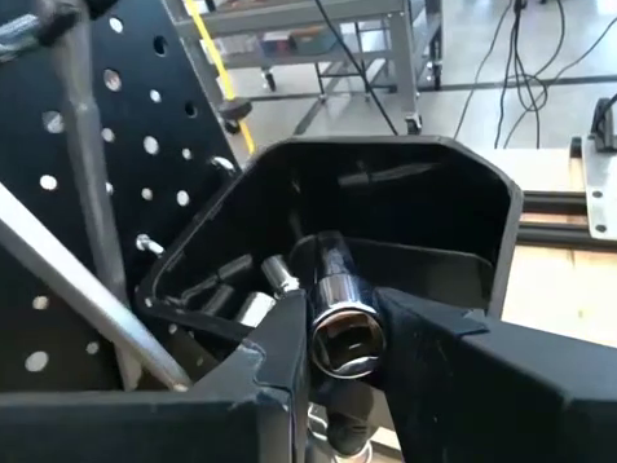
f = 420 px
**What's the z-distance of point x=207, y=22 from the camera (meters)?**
Roughly 2.203 meters.

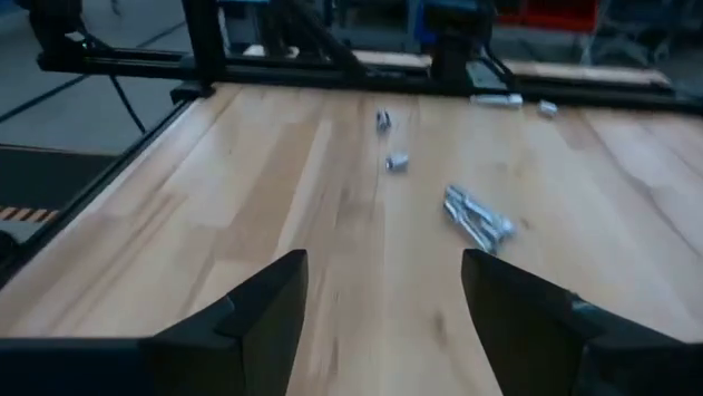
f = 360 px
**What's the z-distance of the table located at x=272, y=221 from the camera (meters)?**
Roughly 0.318 meters.

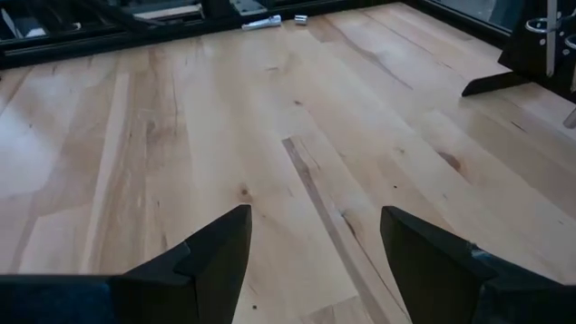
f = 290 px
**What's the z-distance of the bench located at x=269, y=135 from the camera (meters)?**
Roughly 0.305 meters.

